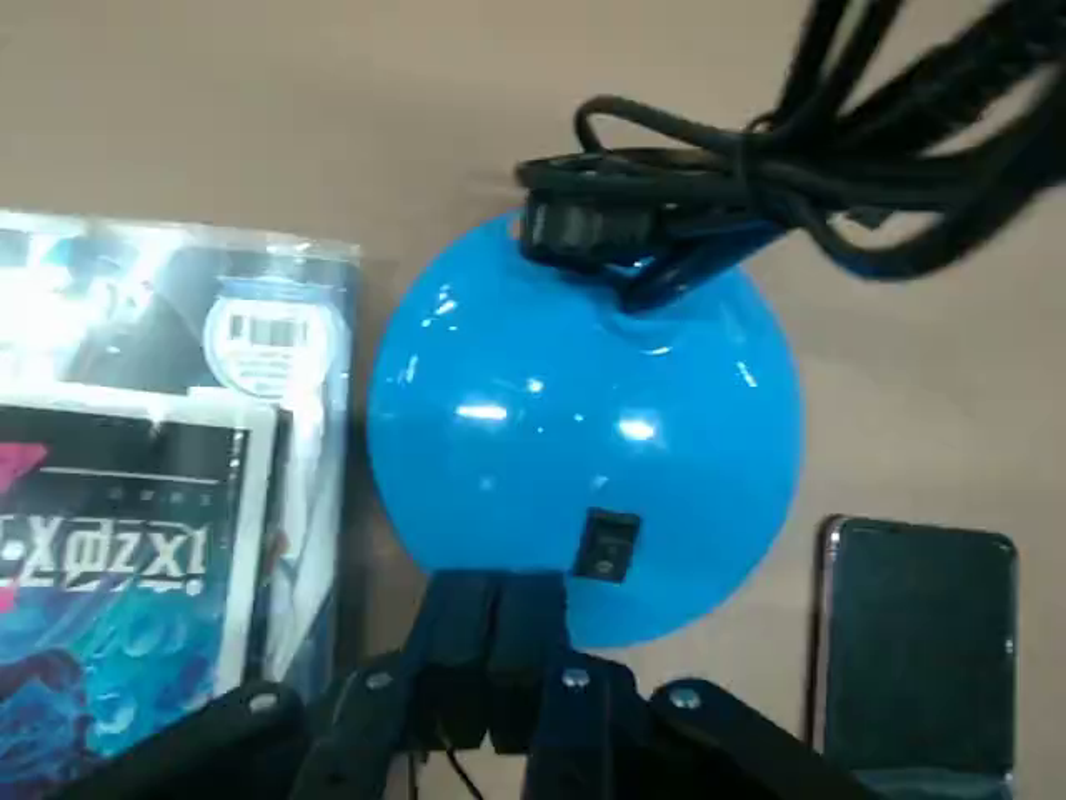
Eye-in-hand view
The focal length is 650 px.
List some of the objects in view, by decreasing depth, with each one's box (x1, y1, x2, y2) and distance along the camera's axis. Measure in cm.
1. black smartphone: [809, 517, 1018, 800]; 21.6 cm
2. blue ball: [368, 215, 803, 648]; 19.2 cm
3. plastic-wrapped package: [0, 213, 358, 797]; 17.2 cm
4. black cable bundle: [516, 0, 1066, 310]; 13.6 cm

